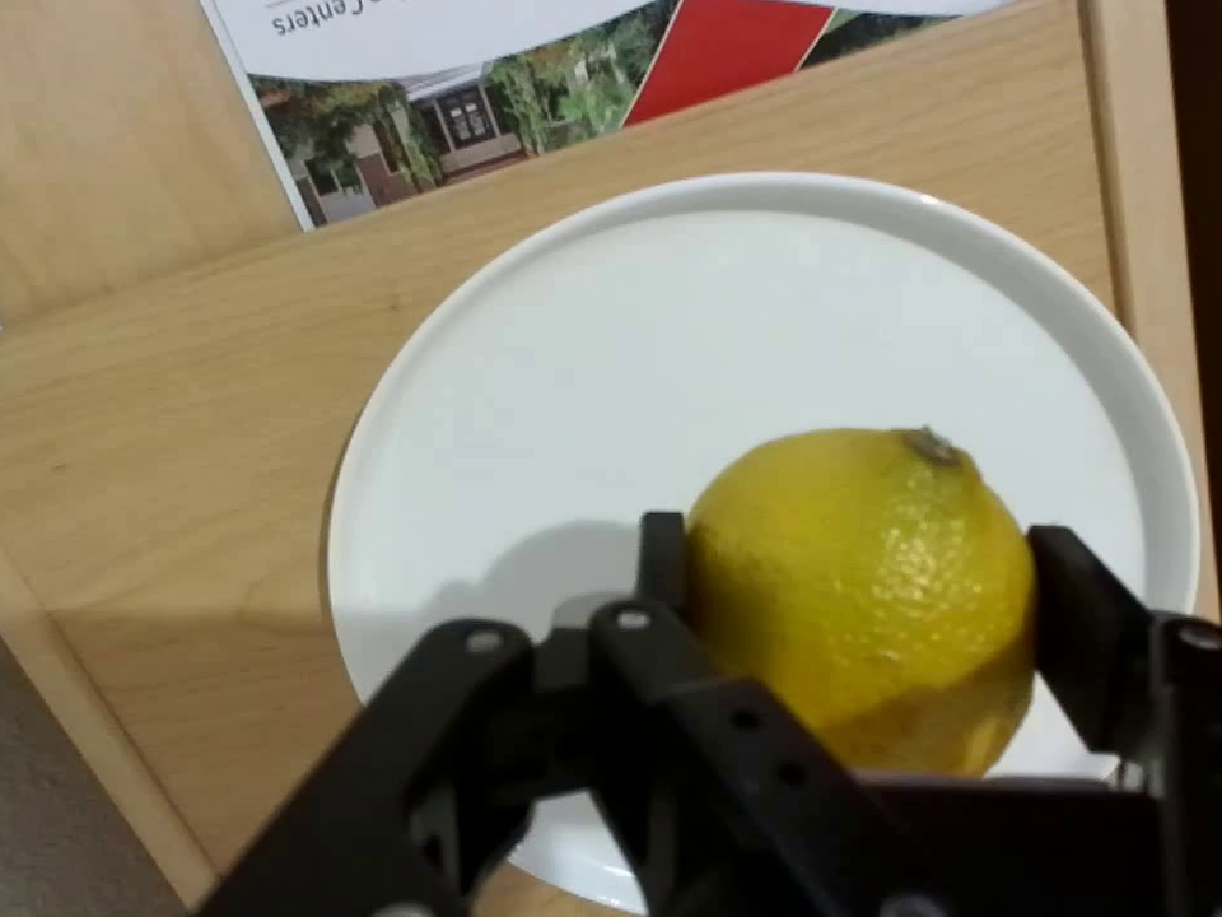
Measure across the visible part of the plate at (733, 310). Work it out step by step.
Physical size: about 23.4 cm
Opposite edges: (344, 457), (1150, 372)
Size in pixels = sqrt((1150 - 344)^2 + (457 - 372)^2) = 810 px
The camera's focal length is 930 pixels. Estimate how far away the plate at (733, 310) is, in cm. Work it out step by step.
Distance = focal length * physical size / size in pixels = 930 * 23.4 / 810 = 26.9 cm
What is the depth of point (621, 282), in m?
0.27
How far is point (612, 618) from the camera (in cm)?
12.2
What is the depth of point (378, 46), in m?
0.29
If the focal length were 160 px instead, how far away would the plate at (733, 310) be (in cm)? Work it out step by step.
Distance = focal length * physical size / size in pixels = 160 * 23.4 / 810 = 4.6 cm
